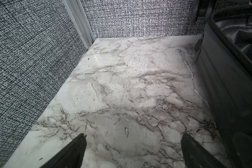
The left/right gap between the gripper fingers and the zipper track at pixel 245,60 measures 0.126 meters to the right.
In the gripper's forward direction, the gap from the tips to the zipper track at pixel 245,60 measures 0.044 meters.
